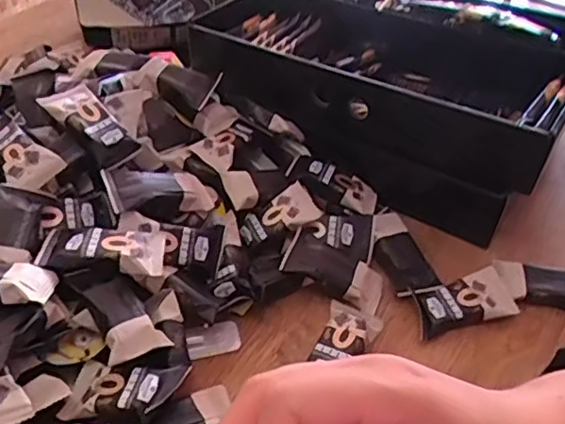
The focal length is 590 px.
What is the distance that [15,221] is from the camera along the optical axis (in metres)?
0.369

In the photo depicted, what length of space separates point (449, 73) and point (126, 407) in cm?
41.9

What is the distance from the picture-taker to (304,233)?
0.439 m

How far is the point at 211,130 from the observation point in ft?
1.595

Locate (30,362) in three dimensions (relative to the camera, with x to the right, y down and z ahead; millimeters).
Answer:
(-155, 92, 360)

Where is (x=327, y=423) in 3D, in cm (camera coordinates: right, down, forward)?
(1.4, 6.4, 17.8)

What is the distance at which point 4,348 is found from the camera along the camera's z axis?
0.319 m

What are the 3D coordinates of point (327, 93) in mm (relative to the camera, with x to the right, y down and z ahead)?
(37, -97, 479)

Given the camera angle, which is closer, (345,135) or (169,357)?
(169,357)

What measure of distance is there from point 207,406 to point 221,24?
416mm

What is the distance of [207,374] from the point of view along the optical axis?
388 mm

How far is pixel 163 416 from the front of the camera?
1.131ft

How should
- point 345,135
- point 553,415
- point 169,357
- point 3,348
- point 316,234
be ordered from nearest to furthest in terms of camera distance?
point 553,415 → point 3,348 → point 169,357 → point 316,234 → point 345,135

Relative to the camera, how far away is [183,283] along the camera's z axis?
39.1 centimetres

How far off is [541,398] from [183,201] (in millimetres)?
280

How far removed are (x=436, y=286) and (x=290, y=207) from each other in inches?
4.84

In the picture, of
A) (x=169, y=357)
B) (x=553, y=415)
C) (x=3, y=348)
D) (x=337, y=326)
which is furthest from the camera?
(x=337, y=326)

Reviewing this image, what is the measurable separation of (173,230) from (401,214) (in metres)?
0.190

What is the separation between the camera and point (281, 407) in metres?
0.181

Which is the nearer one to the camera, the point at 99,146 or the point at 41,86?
the point at 99,146

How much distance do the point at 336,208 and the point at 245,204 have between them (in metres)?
0.082

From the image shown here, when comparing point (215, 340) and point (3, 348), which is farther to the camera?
point (215, 340)

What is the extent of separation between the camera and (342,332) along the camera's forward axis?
0.392 meters
